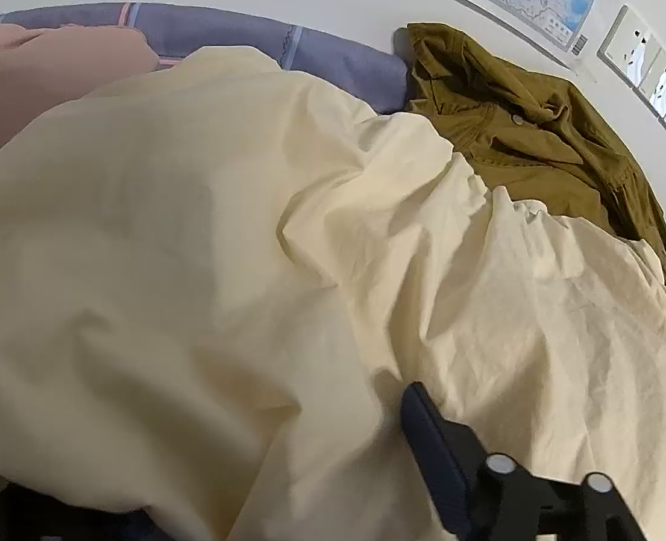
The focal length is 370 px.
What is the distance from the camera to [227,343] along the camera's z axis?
0.089 meters

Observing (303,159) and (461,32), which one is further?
(461,32)

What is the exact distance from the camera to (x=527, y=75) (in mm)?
303

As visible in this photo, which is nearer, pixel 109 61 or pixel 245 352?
pixel 245 352

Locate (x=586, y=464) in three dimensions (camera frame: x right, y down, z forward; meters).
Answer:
(0.112, 0.079, 0.115)

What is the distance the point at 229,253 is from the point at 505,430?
0.109m

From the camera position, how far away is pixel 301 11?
290 mm

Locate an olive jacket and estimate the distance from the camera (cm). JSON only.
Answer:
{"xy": [529, 142], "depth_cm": 29.3}

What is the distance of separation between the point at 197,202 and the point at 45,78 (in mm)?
146

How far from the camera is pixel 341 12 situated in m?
0.292

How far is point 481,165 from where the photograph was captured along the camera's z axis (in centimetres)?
28.1

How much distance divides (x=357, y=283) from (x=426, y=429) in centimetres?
5.2

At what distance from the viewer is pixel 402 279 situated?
13.1 cm

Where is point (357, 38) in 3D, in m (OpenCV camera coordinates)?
(0.029, -0.228, 0.313)

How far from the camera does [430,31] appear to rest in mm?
292

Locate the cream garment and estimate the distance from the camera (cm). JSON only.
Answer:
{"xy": [185, 267], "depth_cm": 9.2}

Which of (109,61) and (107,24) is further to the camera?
(107,24)

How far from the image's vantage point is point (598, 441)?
122 millimetres

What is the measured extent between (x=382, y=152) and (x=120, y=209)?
10.6cm
